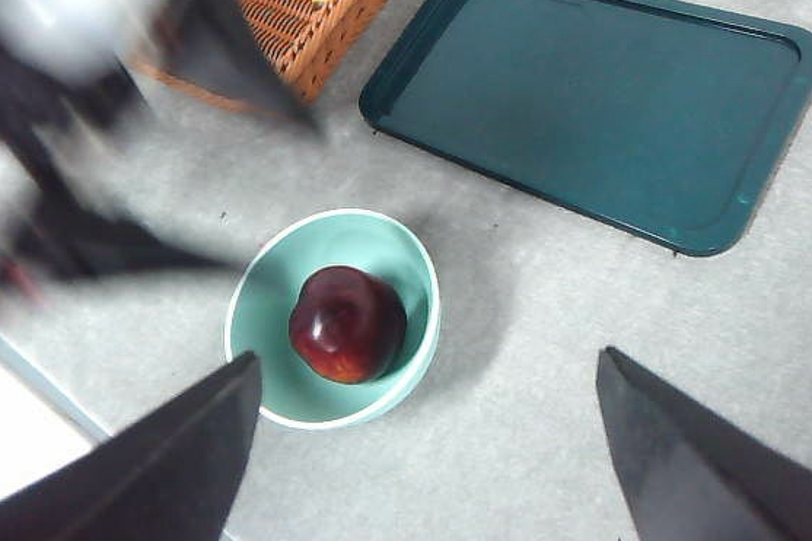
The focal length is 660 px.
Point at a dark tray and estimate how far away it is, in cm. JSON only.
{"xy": [642, 111], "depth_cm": 40.6}
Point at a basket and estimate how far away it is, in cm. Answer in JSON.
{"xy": [302, 38], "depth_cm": 43.7}
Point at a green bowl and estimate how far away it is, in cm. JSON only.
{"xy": [363, 239], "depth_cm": 39.6}
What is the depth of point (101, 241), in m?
0.258
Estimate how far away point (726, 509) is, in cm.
7.8
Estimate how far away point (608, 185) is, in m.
0.389
